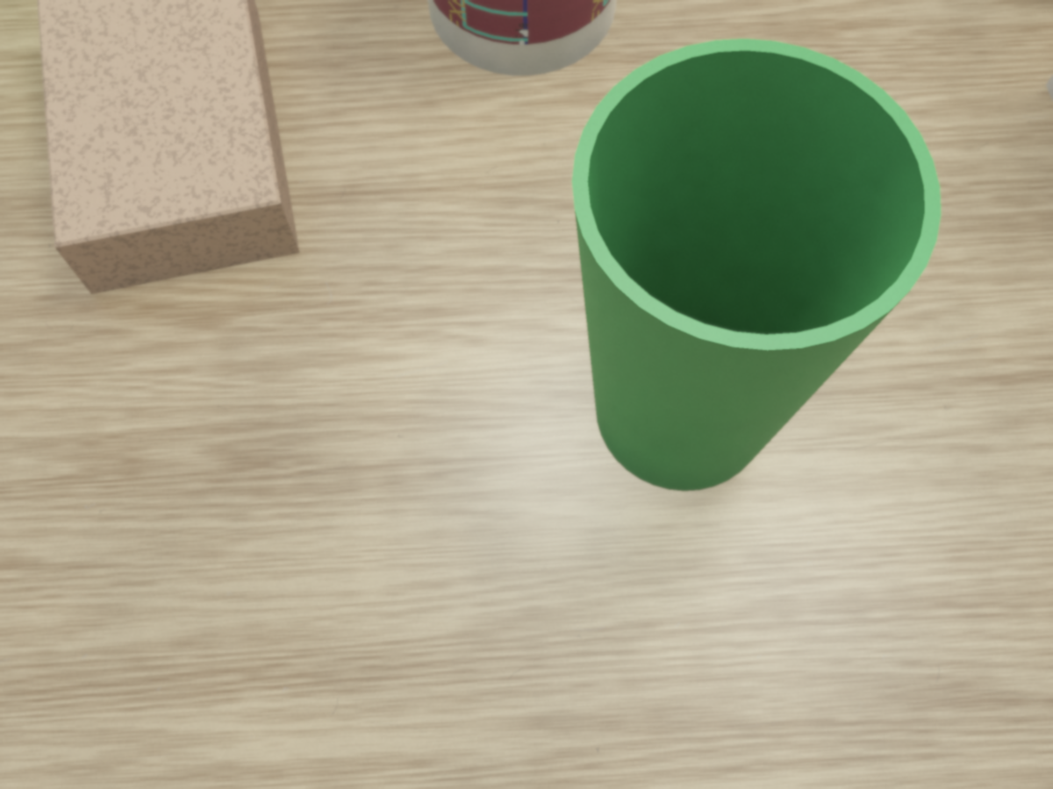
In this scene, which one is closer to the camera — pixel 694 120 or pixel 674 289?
pixel 694 120

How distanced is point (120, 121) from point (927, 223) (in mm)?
227

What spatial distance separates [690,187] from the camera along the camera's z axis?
25.7 centimetres

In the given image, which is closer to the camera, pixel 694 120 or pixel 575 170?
pixel 575 170

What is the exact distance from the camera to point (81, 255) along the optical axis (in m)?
0.308

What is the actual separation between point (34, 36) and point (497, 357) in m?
0.195

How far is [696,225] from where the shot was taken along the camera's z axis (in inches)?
10.65

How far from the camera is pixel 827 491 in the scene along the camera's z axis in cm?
30.2

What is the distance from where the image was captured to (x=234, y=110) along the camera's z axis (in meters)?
0.318

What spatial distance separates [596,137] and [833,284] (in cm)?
7.4

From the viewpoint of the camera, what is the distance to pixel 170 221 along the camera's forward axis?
0.997 ft

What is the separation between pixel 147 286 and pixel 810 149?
0.198 metres

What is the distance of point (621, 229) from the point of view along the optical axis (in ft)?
0.837

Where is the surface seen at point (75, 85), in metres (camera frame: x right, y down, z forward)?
(-0.132, -0.091, 0.322)

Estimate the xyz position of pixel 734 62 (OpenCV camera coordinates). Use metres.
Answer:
(0.042, -0.067, 0.223)

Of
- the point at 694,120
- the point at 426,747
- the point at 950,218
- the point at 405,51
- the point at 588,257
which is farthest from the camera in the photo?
the point at 405,51

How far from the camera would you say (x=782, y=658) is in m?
0.285
